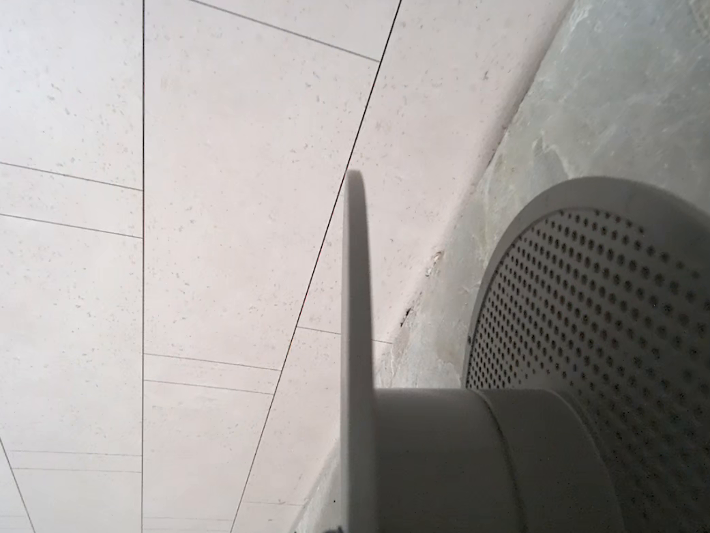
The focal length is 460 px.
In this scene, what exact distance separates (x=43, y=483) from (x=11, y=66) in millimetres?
460

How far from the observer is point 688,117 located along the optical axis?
0.153 metres

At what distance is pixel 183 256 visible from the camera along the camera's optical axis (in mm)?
334

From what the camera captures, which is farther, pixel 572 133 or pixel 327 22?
pixel 327 22

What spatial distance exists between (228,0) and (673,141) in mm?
205

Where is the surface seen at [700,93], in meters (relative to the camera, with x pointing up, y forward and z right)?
(0.052, 0.151, 0.112)

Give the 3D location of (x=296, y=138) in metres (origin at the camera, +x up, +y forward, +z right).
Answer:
(0.071, 0.284, -0.036)

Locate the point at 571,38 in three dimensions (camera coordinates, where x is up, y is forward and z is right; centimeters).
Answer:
(9.7, 21.7, 10.0)

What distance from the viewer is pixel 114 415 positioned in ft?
1.466

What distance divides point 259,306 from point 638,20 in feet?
0.963

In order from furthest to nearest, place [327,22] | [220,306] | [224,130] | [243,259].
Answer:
[220,306], [243,259], [224,130], [327,22]

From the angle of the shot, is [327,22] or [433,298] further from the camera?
[433,298]

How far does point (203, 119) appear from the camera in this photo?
27.2 centimetres

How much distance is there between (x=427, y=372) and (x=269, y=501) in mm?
409

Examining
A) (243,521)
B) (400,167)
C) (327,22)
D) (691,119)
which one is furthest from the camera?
(243,521)

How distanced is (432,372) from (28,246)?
28.2 centimetres

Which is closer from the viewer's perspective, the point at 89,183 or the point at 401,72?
the point at 401,72

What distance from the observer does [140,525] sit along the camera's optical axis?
611 millimetres

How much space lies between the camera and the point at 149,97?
0.261 meters

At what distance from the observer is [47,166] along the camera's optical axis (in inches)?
11.03

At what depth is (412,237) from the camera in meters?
0.340

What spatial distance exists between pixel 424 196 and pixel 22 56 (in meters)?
0.237

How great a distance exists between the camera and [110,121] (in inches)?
10.53
